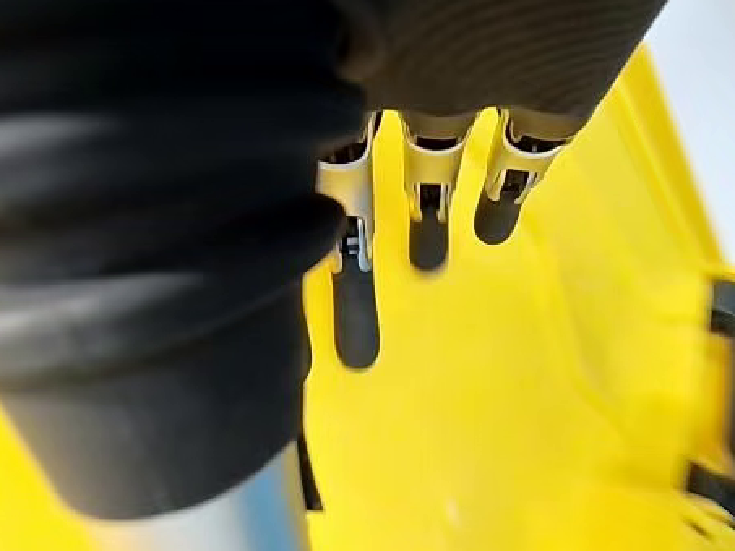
Is the camera more than 90 millimetres away from the spot at pixel (x=117, y=2)? Reply YES or NO. Answer: NO
Report the depth difference of the spot at pixel (x=65, y=532) with respect to the spot at pixel (x=432, y=78). Use mm. Roughly is fine. Answer: 79 millimetres behind.
What distance is the spot at pixel (x=252, y=399) from the camera at (mm)? Roughly is fine. Answer: About 61 millimetres from the camera.
Please report the distance between the lens and the spot at pixel (x=494, y=222). Use mm. Roughly is fine. Answer: About 164 millimetres from the camera.
In this picture, how far from the camera is the spot at pixel (x=610, y=33) (mm)? Roughly is fine. Answer: 68 millimetres or so.
